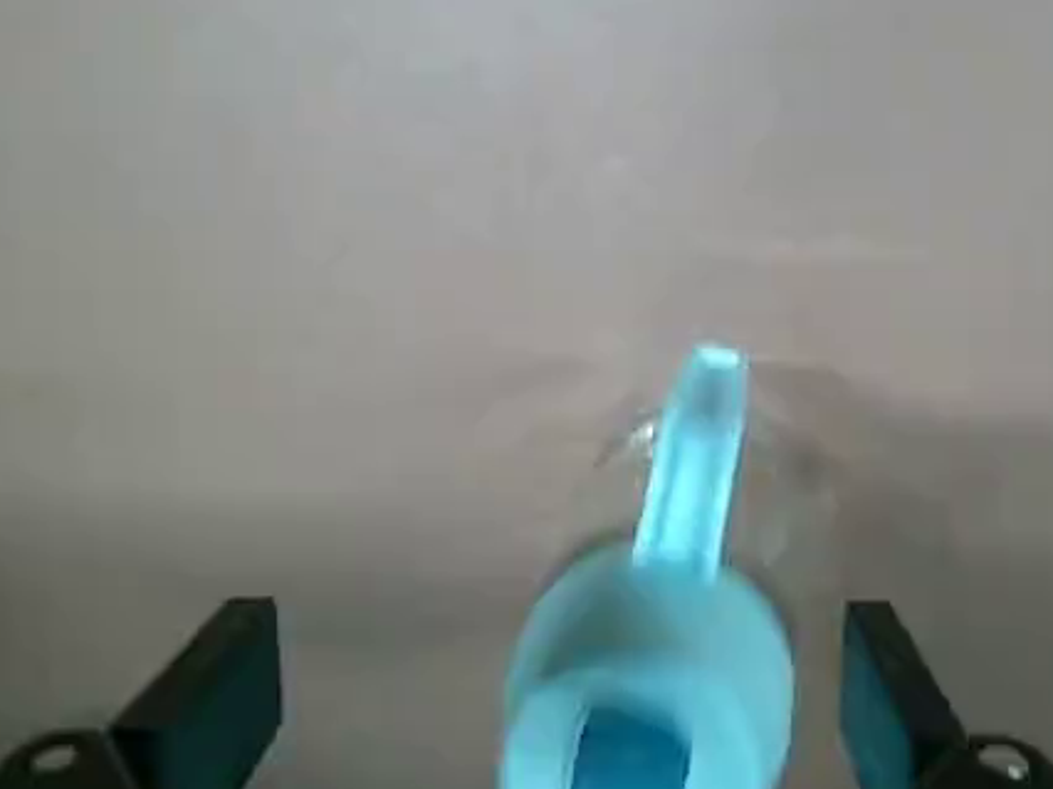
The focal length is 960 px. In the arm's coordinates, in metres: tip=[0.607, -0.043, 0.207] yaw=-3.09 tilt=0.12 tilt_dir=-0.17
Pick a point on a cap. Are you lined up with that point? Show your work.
Cap: at (638, 711)
Going straight down, the gripper lands at: (668, 383)
Error right in the image ≈ 0.010 m (measured in the arm's xy plane; from this camera angle, the point appears left of the landing spot)
Error up in the image ≈ -0.029 m
Image right, in the arm's axes = (cos(yaw), sin(yaw)) = (cos(-3.09), sin(-3.09)) = (-0.999, -0.052)
Image up, in the arm's axes = (-sin(yaw), cos(yaw)) = (0.052, -0.999)
Move = error right × image right + error up × image up = 0.010 × (-0.999, -0.052) + (-0.029) × (0.052, -0.999) = (-0.011, 0.028) m
Target = tip + move = (0.607, -0.043) + (-0.011, 0.028) = (0.596, -0.015) m
Length of the move = √((-0.011)² + 0.028²) = 0.030 m
Lined up (within 0.02 m)? 0.030 ≥ 0.02, so no
